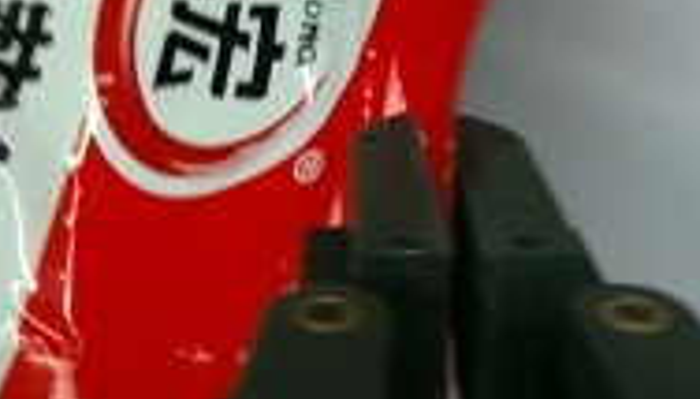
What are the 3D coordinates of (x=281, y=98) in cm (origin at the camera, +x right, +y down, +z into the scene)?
(-1.2, -1.8, 14.1)

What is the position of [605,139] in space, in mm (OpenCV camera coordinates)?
(42, -10, 134)

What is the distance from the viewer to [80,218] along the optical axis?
13.9 cm

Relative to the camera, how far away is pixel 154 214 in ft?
0.451

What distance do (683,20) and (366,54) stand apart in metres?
0.056

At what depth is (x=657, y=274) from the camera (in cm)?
12.5

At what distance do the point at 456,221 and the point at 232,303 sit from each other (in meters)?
0.053

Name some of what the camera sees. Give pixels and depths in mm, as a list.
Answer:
- packet (35, 57): 152 mm

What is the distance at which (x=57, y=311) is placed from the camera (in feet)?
0.437

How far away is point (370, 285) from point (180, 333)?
59 mm

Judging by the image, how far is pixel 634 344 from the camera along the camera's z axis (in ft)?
0.218

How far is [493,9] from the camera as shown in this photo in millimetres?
146

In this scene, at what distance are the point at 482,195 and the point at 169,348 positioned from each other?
0.064m

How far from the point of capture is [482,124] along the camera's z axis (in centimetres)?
10.7

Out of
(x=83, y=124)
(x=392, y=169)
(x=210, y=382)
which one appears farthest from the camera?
(x=83, y=124)

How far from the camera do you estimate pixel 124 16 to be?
15.4cm

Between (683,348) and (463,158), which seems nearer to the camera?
(683,348)

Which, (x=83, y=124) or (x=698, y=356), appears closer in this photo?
(x=698, y=356)
